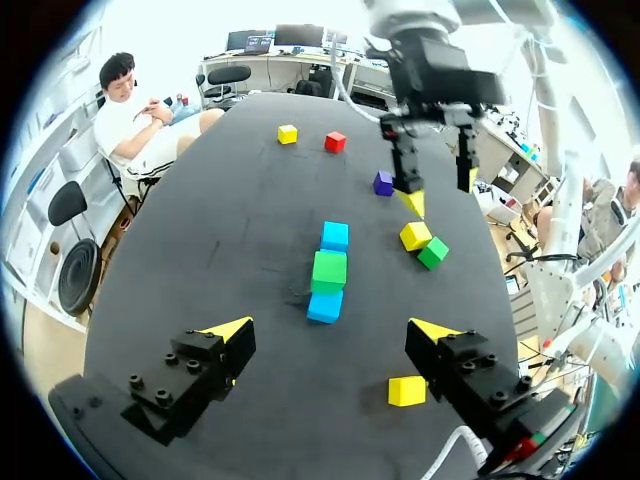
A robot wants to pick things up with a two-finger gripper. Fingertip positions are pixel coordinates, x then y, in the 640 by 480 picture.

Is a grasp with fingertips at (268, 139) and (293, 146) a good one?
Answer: No

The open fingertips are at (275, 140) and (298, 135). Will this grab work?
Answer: Yes

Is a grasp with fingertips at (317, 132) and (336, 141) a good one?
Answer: No

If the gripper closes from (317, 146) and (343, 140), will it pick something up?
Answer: Yes

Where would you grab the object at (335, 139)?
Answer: [[316, 142], [351, 148]]

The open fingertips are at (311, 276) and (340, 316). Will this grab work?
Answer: No

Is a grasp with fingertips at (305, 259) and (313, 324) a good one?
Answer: Yes

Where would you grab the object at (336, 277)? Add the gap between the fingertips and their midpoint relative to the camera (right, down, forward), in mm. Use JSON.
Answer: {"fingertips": [[298, 288], [352, 292]], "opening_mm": 56, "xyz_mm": [-4, 47, 211]}

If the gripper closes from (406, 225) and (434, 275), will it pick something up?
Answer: Yes

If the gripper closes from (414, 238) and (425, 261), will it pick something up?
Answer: No

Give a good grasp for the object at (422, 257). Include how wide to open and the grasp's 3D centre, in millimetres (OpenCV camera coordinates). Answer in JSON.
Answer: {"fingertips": [[401, 225], [438, 271]], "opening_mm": 89, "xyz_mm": [133, 5, 291]}

